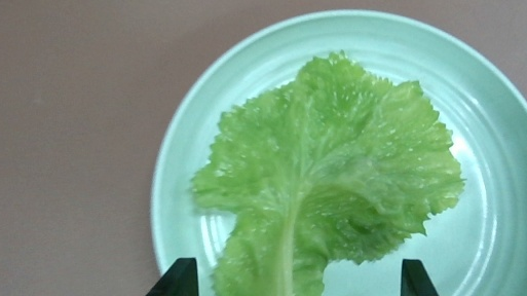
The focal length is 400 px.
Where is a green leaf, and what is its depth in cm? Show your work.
Position in the image: (333, 164)
Edges: (217, 294), (408, 82)
Span in pixels = √((408 - 217)² + (294 - 82)²) = 285 px
Physical span ≈ 14.1 cm
Distance from the camera = focal length · physical span / span in pixels = 400 · 14.1 / 285 = 19.8 cm
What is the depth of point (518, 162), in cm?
21.2
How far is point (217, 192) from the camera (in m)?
0.20
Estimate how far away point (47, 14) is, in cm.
24.3
